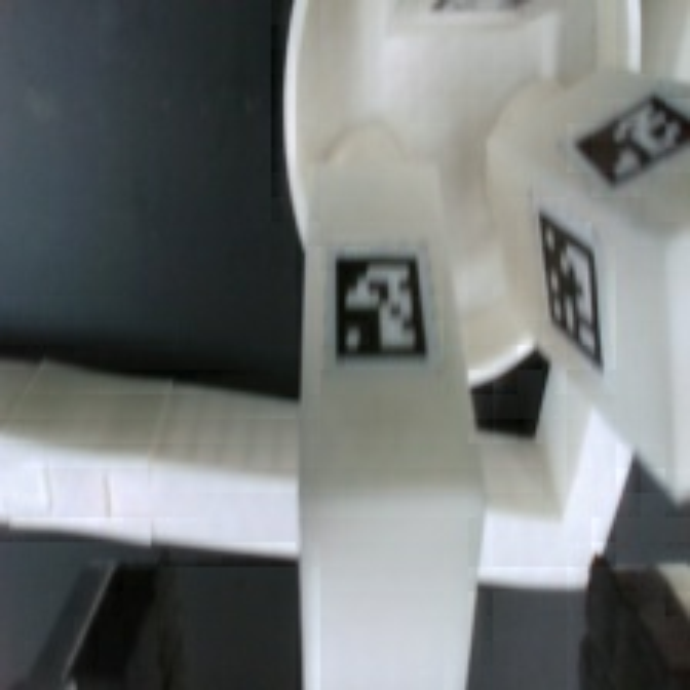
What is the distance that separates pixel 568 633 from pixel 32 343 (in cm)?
25.3

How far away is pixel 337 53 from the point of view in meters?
0.157

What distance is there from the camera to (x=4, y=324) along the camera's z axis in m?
0.189

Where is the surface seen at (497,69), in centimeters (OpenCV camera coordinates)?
(4.9, -5.0, 16.1)

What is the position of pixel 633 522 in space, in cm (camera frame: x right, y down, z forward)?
(13.0, 4.7, 22.5)

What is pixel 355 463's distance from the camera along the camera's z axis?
9.3 centimetres

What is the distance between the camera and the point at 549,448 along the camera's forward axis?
0.193 meters

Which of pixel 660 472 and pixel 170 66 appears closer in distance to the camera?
pixel 660 472

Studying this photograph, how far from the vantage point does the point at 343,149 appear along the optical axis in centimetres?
16.2

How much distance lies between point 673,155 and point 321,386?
0.267ft

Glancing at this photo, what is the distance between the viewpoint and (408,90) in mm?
164

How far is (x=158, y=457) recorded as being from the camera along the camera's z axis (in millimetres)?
177

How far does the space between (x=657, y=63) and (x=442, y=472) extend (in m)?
0.105

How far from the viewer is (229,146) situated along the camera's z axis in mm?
173

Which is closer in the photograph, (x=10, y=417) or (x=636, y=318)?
(x=636, y=318)

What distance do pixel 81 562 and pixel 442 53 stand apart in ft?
0.651

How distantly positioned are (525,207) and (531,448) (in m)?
0.085

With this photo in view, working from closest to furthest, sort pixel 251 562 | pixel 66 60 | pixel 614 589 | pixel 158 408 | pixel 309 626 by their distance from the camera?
pixel 614 589 → pixel 309 626 → pixel 66 60 → pixel 158 408 → pixel 251 562

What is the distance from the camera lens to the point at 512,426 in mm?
208

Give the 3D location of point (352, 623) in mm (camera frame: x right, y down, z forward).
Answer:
(1, 32, 99)

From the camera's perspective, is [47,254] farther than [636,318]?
Yes

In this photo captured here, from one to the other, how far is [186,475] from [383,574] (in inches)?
4.12

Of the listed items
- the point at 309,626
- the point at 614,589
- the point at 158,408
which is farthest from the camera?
the point at 158,408
